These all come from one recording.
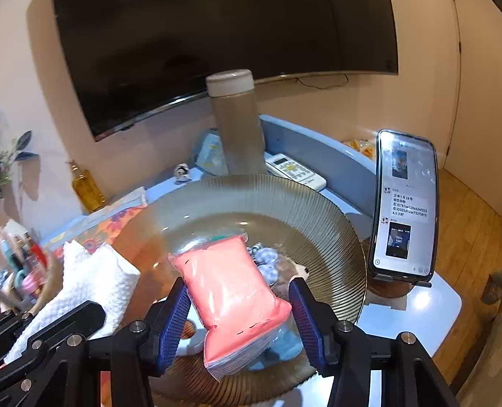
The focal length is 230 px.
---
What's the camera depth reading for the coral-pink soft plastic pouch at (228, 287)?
approx. 10.2 cm
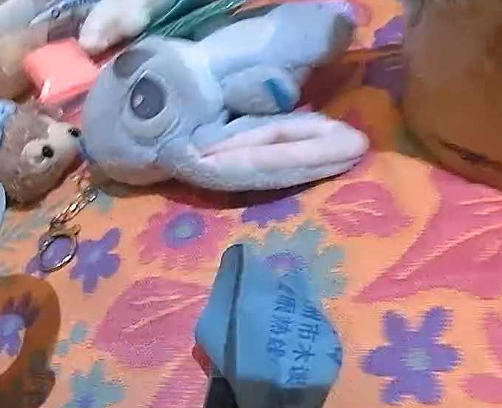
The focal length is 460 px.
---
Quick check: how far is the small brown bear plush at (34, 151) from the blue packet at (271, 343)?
approx. 17.3 cm
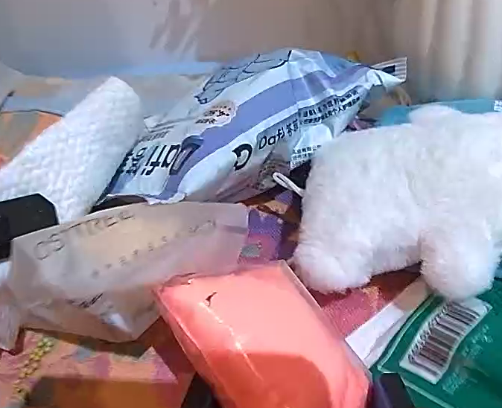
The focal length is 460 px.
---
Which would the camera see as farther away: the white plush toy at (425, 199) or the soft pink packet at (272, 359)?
the white plush toy
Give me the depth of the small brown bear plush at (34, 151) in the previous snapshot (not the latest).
approx. 21.1 cm
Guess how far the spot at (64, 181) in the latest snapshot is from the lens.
approx. 14.1 cm
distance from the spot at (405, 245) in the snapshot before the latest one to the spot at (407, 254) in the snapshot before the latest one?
approx. 0.4 cm
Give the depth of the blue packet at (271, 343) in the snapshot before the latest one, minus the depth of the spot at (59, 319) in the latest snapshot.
-3.6 cm
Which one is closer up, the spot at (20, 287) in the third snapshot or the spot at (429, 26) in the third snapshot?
the spot at (20, 287) in the third snapshot
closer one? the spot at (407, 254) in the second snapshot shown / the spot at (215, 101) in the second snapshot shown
the spot at (407, 254) in the second snapshot shown
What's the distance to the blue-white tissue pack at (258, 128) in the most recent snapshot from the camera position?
approx. 15.5 cm
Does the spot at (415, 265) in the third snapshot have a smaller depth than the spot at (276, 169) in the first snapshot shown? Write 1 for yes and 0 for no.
1
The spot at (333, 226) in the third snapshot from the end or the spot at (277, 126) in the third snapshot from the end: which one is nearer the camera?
the spot at (333, 226) in the third snapshot from the end
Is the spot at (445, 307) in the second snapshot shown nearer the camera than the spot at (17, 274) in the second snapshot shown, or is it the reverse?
the spot at (445, 307) in the second snapshot shown
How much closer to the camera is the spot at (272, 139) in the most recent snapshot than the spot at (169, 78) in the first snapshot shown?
17.2 cm
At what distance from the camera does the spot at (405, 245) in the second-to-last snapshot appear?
approx. 15.2 cm
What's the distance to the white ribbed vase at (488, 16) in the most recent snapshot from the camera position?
approx. 15.5 cm
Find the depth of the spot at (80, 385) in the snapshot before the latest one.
approx. 14.5 cm
